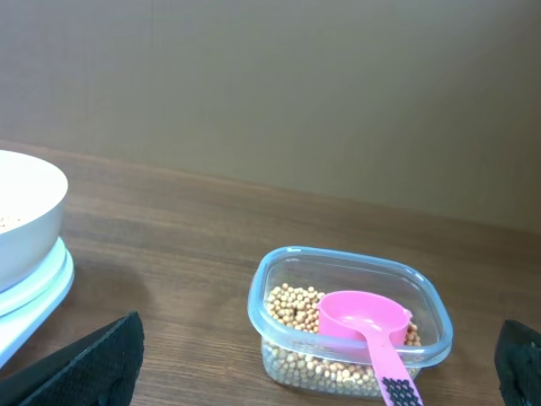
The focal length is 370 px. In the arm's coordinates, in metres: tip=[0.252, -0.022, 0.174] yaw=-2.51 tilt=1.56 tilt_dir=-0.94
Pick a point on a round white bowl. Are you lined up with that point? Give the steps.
Round white bowl: at (15, 184)
Going straight down, the gripper lands: below the image
Error right in the image: about -0.265 m
Error up in the image: about 0.236 m
Image right, in the arm's axes = (cos(yaw), sin(yaw)) = (cos(-2.51), sin(-2.51)) = (-0.807, -0.590)
Image up, in the arm's axes = (-sin(yaw), cos(yaw)) = (0.590, -0.807)
Move = error right * image right + error up * image up = -0.265 * (-0.807, -0.590) + 0.236 * (0.590, -0.807) = (0.353, -0.034) m
Target = tip + move = (0.252, -0.022) + (0.353, -0.034) = (0.605, -0.056) m
Length of the move = sqrt(0.353^2 + (-0.034)^2) = 0.355 m
Lined up (within 0.02 m)? 0.355 >= 0.02, so no
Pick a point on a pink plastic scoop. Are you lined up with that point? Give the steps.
Pink plastic scoop: at (361, 315)
Going straight down, the gripper lands: below the image
Error right in the image: about 0.065 m
Error up in the image: about 0.180 m
Image right, in the arm's axes = (cos(yaw), sin(yaw)) = (cos(-2.51), sin(-2.51)) = (-0.807, -0.590)
Image up, in the arm's axes = (-sin(yaw), cos(yaw)) = (0.590, -0.807)
Move = error right * image right + error up * image up = 0.065 * (-0.807, -0.590) + 0.180 * (0.590, -0.807) = (0.054, -0.184) m
Target = tip + move = (0.252, -0.022) + (0.054, -0.184) = (0.306, -0.206) m
Length of the move = sqrt(0.054^2 + (-0.184)^2) = 0.192 m
Lined up (within 0.02 m)? 0.192 >= 0.02, so no
